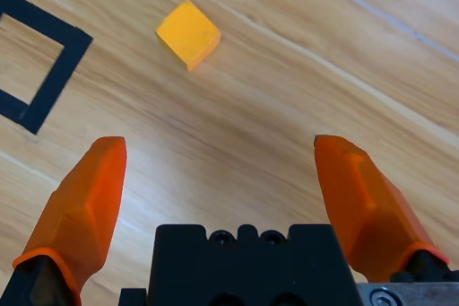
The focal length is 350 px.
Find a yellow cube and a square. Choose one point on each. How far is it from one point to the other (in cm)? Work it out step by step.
Yellow cube: pixel (186, 31), depth ≈ 28.4 cm
Square: pixel (3, 2), depth ≈ 31.7 cm
Offset across the image ≈ 17.3 cm
Depth offset = 31.7 − 28.4 = 3.3 cm
Distance = √(offset across the image² + depth offset²) = √(17.3² + 3.3²) = 17.6 cm
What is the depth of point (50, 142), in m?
0.32
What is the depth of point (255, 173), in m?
0.32
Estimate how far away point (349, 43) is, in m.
0.33
